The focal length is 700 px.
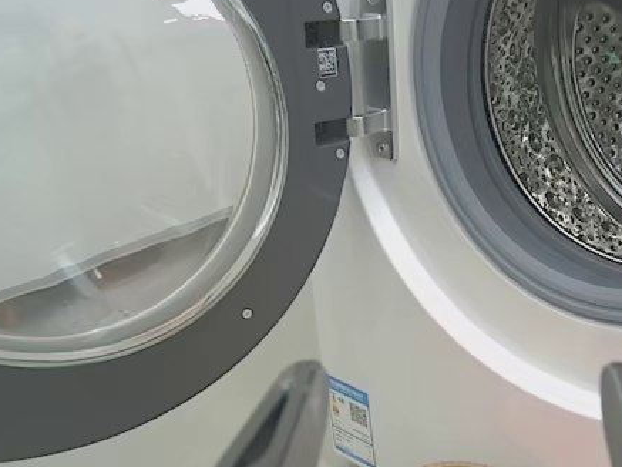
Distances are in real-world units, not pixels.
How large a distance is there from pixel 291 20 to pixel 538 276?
24.8 cm

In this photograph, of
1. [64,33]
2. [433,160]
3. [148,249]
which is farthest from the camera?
[433,160]

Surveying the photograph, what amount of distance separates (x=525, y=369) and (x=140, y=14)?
1.177 ft

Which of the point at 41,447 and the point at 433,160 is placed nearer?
the point at 41,447

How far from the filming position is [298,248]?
1.755 ft

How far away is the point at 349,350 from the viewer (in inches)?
26.24

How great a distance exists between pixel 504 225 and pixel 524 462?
0.198 m

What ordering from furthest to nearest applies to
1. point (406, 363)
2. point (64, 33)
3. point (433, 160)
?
point (406, 363) > point (433, 160) > point (64, 33)

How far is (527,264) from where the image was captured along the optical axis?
51.0cm

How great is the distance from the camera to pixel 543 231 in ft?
1.789

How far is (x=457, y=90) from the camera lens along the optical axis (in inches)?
21.00

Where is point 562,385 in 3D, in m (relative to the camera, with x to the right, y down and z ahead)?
(0.192, 0.115, 0.508)

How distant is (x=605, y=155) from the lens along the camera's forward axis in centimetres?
75.2

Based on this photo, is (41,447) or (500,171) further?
(500,171)

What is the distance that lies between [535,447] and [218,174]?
0.319 m

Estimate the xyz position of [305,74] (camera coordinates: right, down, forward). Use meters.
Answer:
(-0.002, -0.108, 0.505)

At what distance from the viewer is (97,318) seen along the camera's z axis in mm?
451

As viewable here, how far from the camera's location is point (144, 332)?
1.541 feet

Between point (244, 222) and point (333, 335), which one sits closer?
point (244, 222)

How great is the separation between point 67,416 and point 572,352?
0.352m

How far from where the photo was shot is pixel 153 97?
44.1 centimetres

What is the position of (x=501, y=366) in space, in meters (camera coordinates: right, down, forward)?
(0.150, 0.105, 0.535)

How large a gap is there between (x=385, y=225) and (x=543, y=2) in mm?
332
